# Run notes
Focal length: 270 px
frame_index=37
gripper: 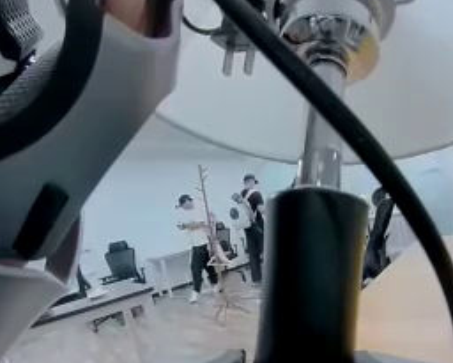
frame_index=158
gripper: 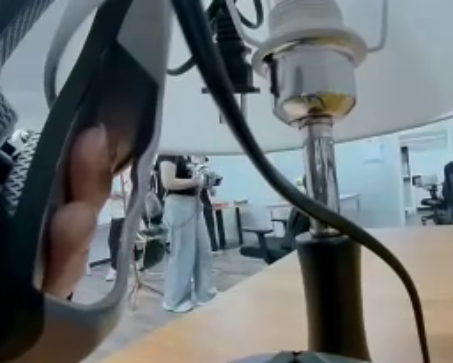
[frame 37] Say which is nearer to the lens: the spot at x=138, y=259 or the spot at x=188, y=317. the spot at x=188, y=317
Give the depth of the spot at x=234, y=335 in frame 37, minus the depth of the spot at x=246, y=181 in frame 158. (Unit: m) -1.66 m
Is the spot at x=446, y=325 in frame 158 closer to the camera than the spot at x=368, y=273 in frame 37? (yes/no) yes
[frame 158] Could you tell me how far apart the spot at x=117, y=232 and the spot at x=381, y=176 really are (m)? about 3.33 m
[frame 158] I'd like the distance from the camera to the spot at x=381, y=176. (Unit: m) about 2.73 m
